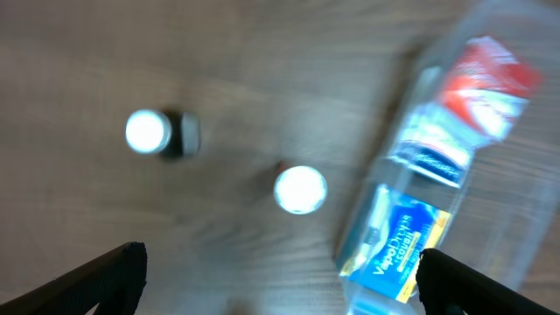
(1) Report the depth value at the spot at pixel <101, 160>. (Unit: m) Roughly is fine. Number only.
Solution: 0.33
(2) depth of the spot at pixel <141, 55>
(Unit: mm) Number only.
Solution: 323
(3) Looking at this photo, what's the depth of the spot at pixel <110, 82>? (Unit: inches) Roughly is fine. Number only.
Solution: 13
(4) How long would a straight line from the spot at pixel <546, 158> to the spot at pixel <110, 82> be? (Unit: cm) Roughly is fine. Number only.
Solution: 53
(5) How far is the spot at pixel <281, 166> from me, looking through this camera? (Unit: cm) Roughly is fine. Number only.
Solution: 34
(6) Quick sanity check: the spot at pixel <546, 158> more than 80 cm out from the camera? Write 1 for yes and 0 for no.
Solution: 0
